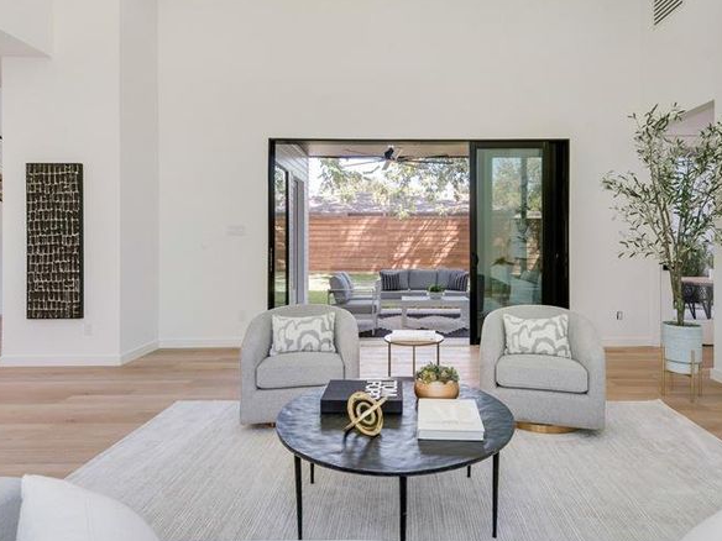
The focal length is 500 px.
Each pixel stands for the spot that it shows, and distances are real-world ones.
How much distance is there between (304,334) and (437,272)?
18.4ft

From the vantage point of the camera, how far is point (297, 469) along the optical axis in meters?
2.11

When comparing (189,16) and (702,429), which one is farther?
(189,16)

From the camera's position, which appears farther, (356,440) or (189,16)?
(189,16)

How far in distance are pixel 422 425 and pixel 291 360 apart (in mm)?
1408

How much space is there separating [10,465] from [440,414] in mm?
2428

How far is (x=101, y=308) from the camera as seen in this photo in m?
5.06

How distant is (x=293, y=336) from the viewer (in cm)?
346

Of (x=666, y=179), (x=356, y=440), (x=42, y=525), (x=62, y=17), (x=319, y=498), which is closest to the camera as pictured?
(x=42, y=525)

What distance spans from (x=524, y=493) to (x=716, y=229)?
9.60 ft

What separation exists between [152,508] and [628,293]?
5.01 meters

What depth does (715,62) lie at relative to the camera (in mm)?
4031

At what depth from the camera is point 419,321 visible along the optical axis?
7193 millimetres

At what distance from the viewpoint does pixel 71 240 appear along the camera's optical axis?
4976 millimetres

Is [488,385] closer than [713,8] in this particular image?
Yes

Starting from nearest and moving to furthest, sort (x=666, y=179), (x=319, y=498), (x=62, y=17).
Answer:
(x=319, y=498) → (x=666, y=179) → (x=62, y=17)

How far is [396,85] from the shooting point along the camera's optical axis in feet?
17.9

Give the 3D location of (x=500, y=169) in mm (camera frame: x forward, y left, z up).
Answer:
(5485, -1580, 1140)

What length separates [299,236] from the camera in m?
8.94

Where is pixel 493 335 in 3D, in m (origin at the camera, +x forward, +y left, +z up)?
(3.27, -0.89, -0.42)

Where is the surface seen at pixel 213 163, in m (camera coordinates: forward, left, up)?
(5.67, 1.62, 1.20)

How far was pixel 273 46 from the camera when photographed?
5.54 meters

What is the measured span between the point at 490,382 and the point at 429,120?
330cm
